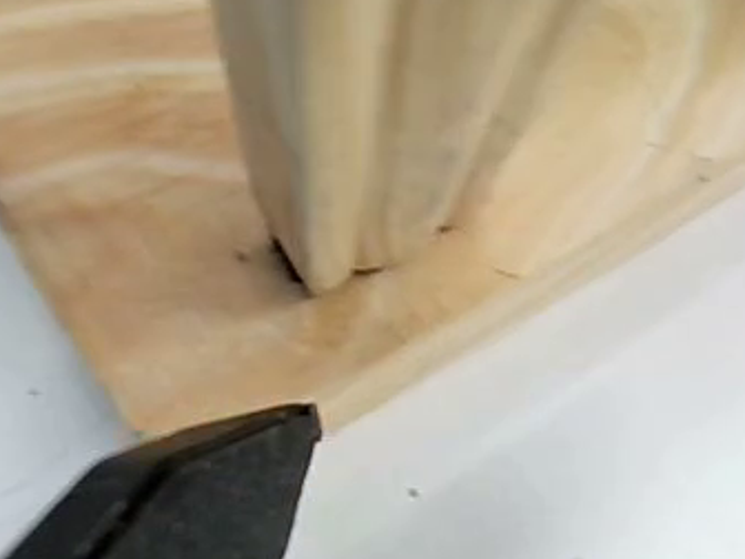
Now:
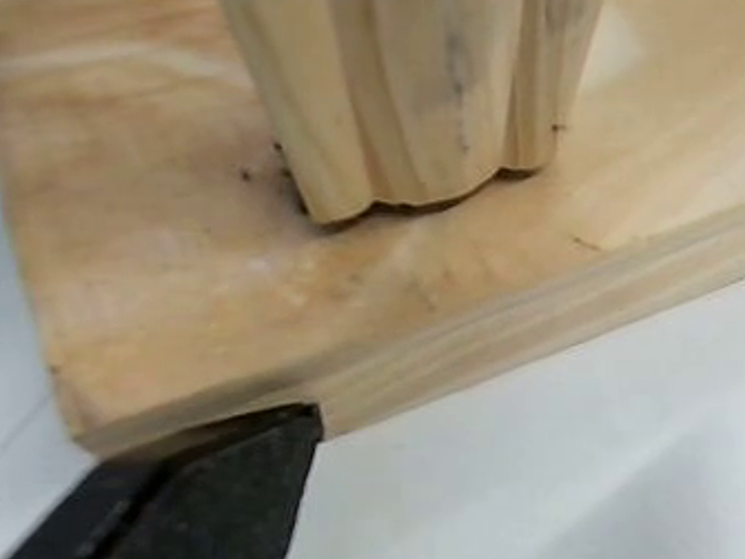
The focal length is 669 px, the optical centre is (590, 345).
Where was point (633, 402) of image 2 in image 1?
hidden
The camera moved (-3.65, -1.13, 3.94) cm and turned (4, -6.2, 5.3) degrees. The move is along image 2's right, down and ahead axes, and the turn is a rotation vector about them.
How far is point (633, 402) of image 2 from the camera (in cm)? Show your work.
Same point in image 1: hidden, so can't triangulate
Estimated depth ≈ 12.3 cm
